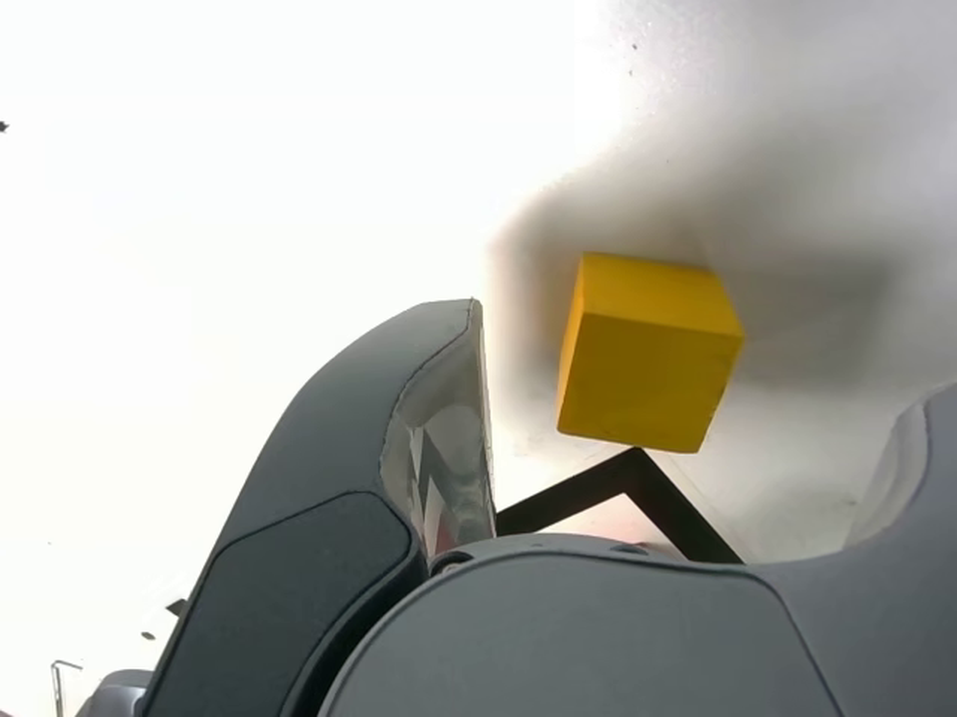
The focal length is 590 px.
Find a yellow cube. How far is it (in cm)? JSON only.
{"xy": [652, 335], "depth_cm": 14.5}
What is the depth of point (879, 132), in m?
0.147
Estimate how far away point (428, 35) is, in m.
0.151
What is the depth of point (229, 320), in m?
0.213
